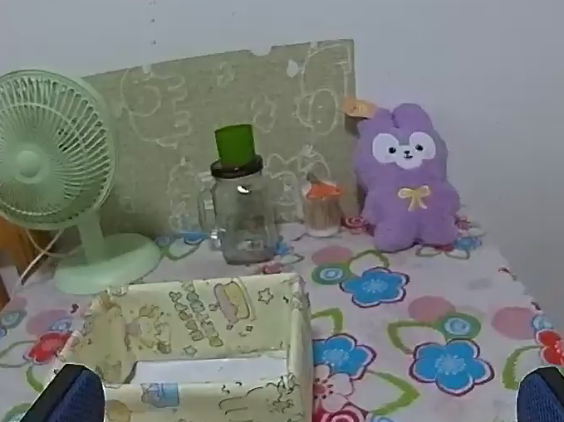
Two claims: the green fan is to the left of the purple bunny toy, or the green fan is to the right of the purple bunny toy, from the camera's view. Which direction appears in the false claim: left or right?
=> Right.
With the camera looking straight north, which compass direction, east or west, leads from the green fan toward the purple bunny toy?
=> East.
